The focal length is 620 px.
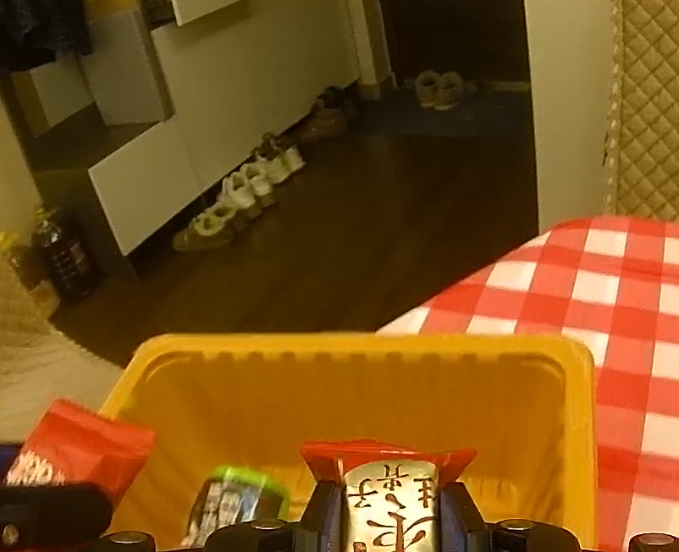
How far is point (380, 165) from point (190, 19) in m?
0.914

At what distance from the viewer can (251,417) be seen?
1.009ft

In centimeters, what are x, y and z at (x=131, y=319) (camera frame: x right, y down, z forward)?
(-64.3, 12.4, 189.0)

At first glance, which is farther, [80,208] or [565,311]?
[80,208]

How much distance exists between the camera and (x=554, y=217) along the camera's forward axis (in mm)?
1350

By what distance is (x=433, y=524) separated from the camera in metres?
0.114

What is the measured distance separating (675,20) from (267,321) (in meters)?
1.263

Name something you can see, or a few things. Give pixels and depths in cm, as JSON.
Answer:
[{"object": "yellow tray", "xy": [359, 349], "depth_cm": 27.8}, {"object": "gold label", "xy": [390, 535], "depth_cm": 11.4}]

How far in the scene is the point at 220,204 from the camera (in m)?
2.194

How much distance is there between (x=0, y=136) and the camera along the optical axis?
6.157ft

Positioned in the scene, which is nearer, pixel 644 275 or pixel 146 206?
pixel 644 275

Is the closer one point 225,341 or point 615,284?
point 225,341

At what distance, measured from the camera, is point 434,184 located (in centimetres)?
219.9

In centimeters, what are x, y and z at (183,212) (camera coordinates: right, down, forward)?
(-57.1, -23.6, 227.5)

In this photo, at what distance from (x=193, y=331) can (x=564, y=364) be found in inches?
63.09

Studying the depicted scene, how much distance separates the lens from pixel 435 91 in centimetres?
280.0

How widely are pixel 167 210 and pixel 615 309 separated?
191.9cm

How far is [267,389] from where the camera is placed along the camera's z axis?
0.981 feet
